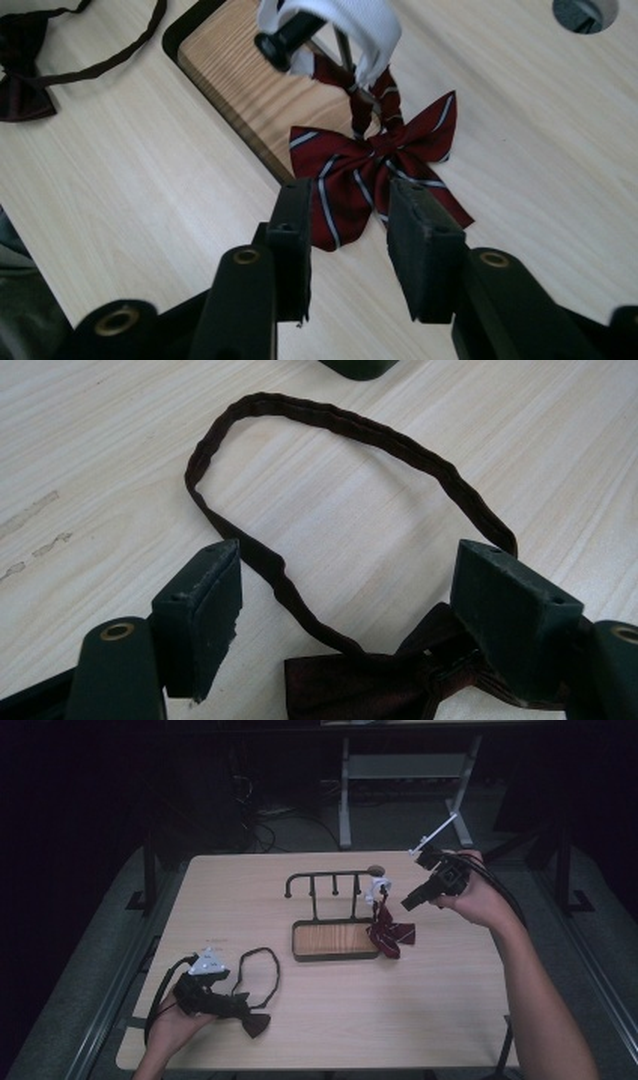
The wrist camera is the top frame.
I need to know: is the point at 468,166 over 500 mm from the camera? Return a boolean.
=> False
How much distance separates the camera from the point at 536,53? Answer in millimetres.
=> 270 mm
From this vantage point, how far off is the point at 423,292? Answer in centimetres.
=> 7.5 cm
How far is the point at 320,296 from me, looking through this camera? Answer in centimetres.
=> 26.6 cm
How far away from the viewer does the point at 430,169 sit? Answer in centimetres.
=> 26.4 cm
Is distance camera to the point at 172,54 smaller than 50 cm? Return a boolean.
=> True
